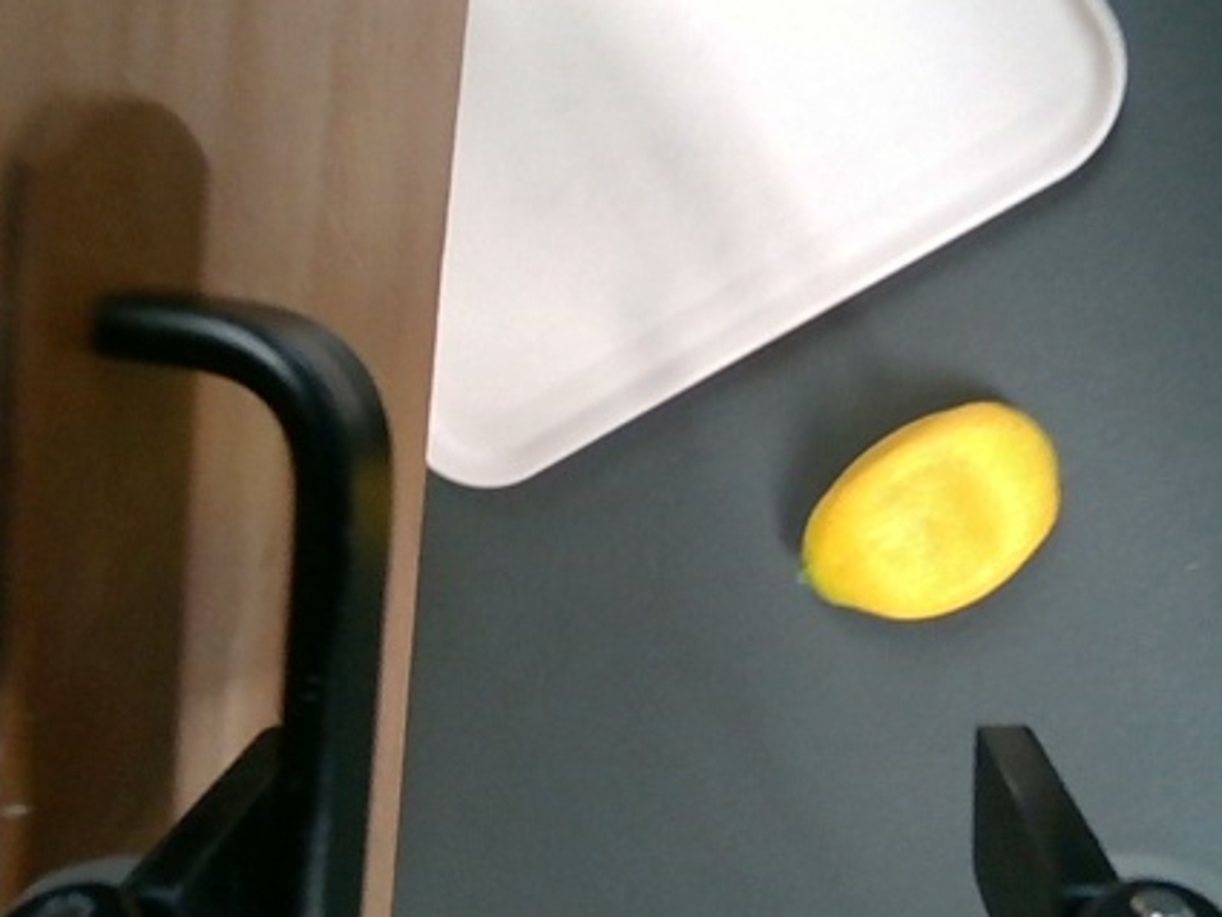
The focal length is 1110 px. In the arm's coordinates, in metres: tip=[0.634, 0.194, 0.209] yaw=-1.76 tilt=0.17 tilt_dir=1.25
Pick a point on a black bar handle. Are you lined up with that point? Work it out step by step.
Black bar handle: at (294, 363)
Where the gripper would land: (797, 451)
Gap right in the image ~ -0.029 m
Gap up in the image ~ 0.058 m
Image right, in the arm's axes = (cos(yaw), sin(yaw)) = (cos(-1.76), sin(-1.76)) = (-0.188, -0.982)
Image up, in the arm's axes = (-sin(yaw), cos(yaw)) = (0.982, -0.188)
Move = gap right * image right + gap up * image up = -0.029 * (-0.188, -0.982) + 0.058 * (0.982, -0.188) = (0.062, 0.018) m
New position = tip + move = (0.634, 0.194) + (0.062, 0.018) = (0.696, 0.212) m
Distance to move = sqrt(0.062**2 + 0.018**2) = 0.065 m
Lined up (within 0.02 m)? 0.065 >= 0.02, so no
